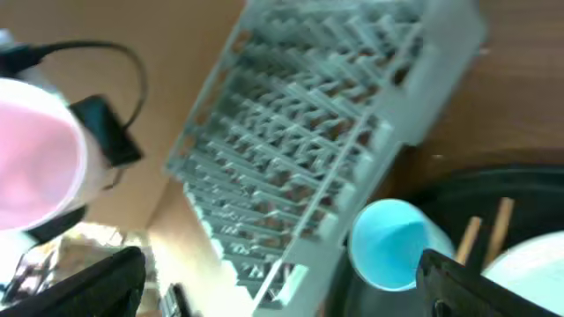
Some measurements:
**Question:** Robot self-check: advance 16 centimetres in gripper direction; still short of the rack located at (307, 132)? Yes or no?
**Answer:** Yes.

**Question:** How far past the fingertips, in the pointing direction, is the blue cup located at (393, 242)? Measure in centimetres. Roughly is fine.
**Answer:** Roughly 17 centimetres ahead of the tips.

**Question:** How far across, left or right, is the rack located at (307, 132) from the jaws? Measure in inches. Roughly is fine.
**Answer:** For the rack located at (307, 132): 2 inches right.

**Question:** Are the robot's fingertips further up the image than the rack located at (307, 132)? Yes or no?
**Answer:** No.

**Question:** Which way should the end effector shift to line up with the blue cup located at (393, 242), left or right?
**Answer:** From what I can see, right.

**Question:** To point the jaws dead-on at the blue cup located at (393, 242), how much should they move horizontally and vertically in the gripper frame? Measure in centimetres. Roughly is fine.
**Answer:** The gripper should go 12 centimetres right and 14 centimetres down.

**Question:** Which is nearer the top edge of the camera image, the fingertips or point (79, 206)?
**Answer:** Point (79, 206) is closer to the top edge than the fingertips.

